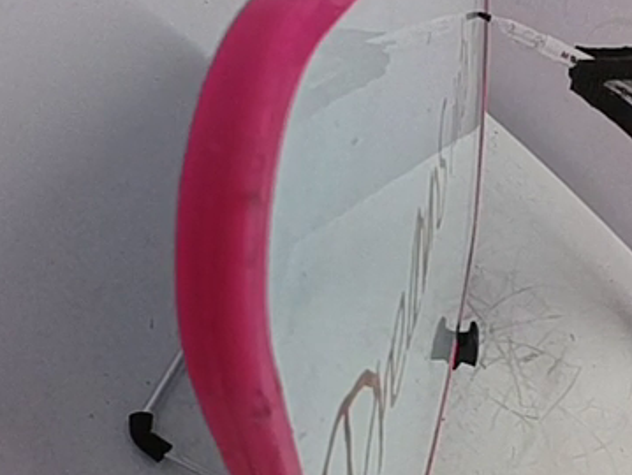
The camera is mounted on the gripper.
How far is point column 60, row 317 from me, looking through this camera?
285 millimeters
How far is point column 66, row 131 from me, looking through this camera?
361 millimeters
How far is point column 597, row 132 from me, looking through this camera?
636 millimeters
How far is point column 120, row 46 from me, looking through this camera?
438 millimeters
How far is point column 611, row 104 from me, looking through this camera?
269 millimeters
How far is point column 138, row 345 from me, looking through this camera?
298 millimeters
